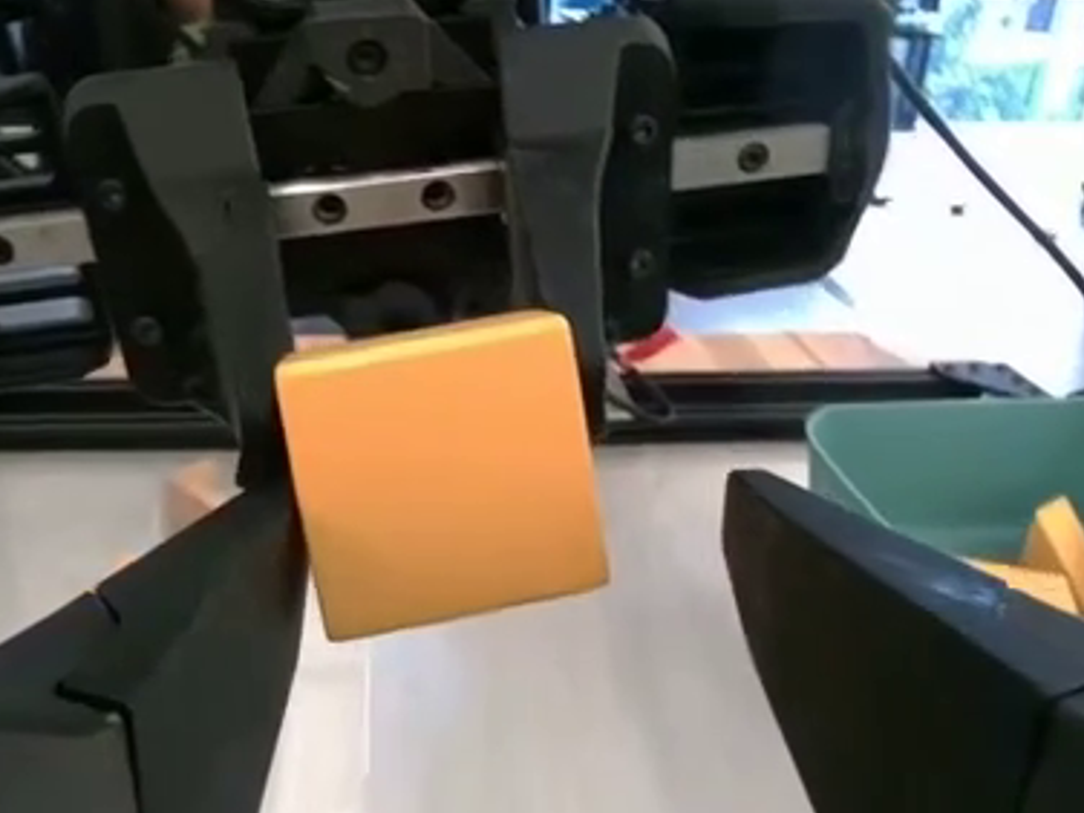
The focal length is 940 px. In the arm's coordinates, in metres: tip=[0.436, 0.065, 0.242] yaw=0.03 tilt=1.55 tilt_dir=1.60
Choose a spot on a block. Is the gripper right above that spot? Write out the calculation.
Block: pixel (442, 468)
Spot straight below the gripper: below the image
Error right in the image ≈ -0.011 m
Error up in the image ≈ -0.013 m, after correcting for the viewing angle (in raw pixels, the point is above the landing spot)
Image right, in the arm's axes = (cos(yaw), sin(yaw)) = (cos(0.03), sin(0.03)) = (1.000, 0.030)
Image up, in the arm's axes = (-sin(yaw), cos(yaw)) = (-0.030, 1.000)
Move = error right · image right + error up · image up = -0.011 · (1.000, 0.030) + (-0.013) · (-0.030, 1.000) = (-0.011, -0.013) m
Goal = tip + move = (0.436, 0.065) + (-0.011, -0.013) = (0.425, 0.052) m
Distance to move = √((-0.011)² + (-0.013)²) = 0.017 m
Lined up (within 0.02 m)? 0.017 < 0.02, so yes
